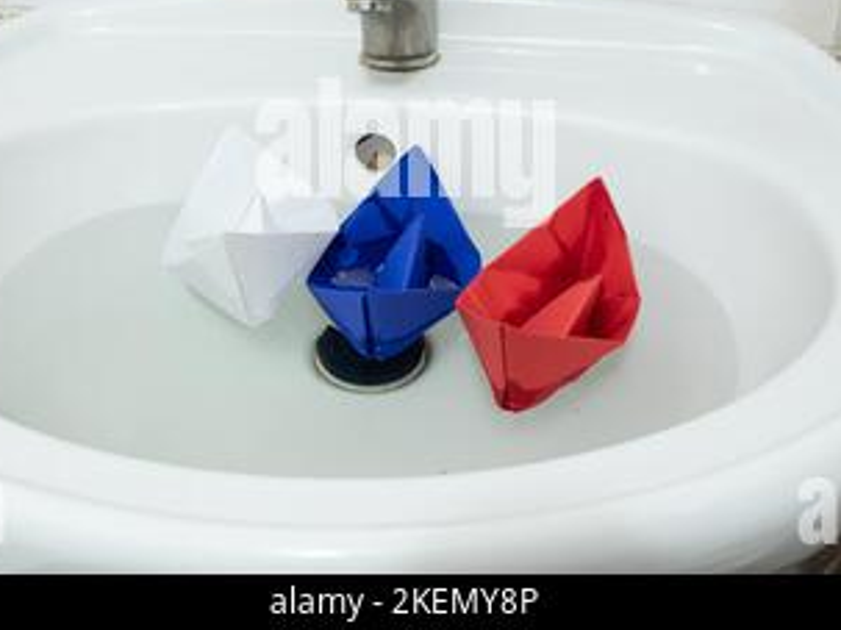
the blue paper boat at (395, 262) real width: 0.073m
the white paper boat at (248, 231) depth estimate: 0.776m
the paper boat at (553, 301) camera range: 0.795m
the white paper boat at (248, 231) real width: 0.079m
the paper boat at (553, 301) est. width: 0.080m
